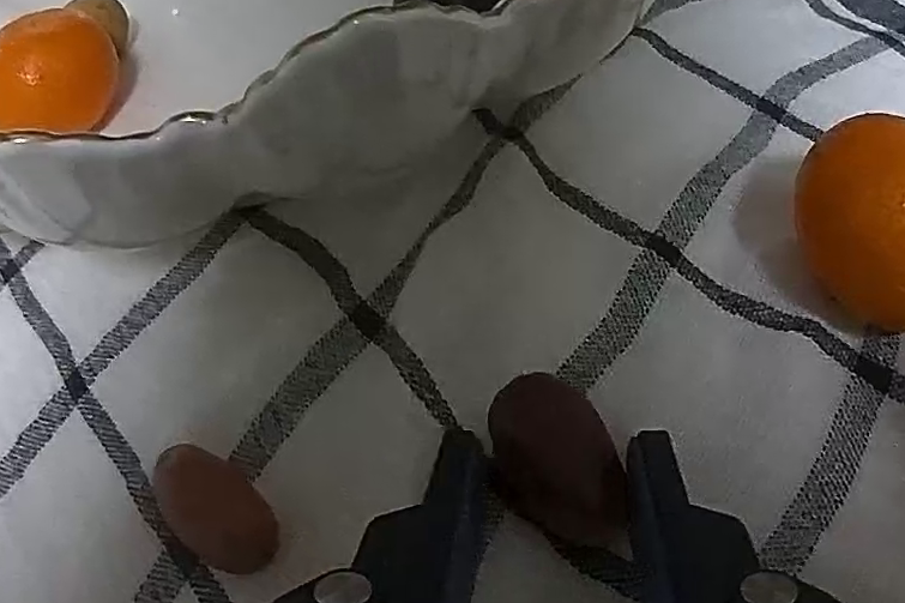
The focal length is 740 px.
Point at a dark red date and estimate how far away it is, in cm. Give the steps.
Position in the image: (557, 454)
Edges: (546, 373), (568, 547)
Apparent size = sqrt((568 - 546)^2 + (547 - 373)^2) = 175 px
Real size: about 3.0 cm
Distance from the camera = focal length * real size / apparent size = 740 * 3.0 / 175 = 12.7 cm
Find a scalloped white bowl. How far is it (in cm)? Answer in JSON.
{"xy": [276, 170], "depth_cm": 12.1}
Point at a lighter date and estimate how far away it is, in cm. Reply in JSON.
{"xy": [218, 508], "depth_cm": 11.4}
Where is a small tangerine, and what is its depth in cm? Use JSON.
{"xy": [48, 71], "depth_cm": 15.8}
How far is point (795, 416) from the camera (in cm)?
13.2
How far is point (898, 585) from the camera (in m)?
0.110
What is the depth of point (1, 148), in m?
0.085
